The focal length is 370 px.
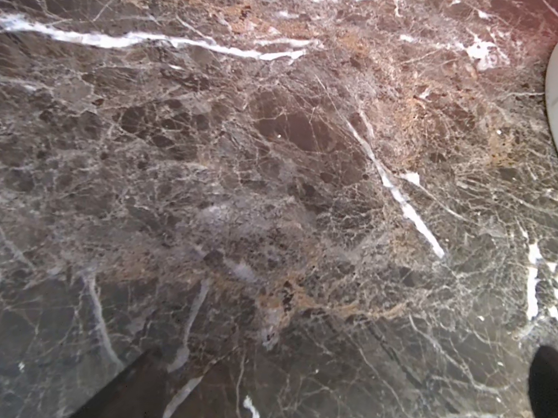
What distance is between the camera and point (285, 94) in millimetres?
202

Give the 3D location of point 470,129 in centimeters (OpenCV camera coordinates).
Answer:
(11.8, -4.5, 20.9)

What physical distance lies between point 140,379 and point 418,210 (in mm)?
145

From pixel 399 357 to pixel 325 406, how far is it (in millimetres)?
37

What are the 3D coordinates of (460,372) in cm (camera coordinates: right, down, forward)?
(8.5, 7.1, 17.1)

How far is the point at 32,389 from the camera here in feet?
0.522

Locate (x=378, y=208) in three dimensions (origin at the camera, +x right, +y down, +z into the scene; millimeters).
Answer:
(52, -1, 189)

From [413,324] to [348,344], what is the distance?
3.2cm

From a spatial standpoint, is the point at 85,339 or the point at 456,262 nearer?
the point at 85,339

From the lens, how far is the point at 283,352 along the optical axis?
16.8 centimetres

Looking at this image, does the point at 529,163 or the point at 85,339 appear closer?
the point at 85,339

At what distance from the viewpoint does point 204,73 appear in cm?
20.1

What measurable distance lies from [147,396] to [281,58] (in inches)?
6.53

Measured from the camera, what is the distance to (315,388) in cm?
16.5

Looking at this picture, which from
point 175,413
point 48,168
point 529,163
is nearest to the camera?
point 175,413

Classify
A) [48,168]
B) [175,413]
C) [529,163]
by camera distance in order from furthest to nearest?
[529,163]
[48,168]
[175,413]

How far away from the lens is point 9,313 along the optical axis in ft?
0.540

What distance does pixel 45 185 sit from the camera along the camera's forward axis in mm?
178

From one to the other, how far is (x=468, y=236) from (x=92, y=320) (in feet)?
0.575

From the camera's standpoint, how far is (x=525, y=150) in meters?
0.209

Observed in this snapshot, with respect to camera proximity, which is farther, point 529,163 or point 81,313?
point 529,163

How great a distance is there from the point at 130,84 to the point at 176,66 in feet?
0.077

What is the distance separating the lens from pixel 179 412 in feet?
0.524
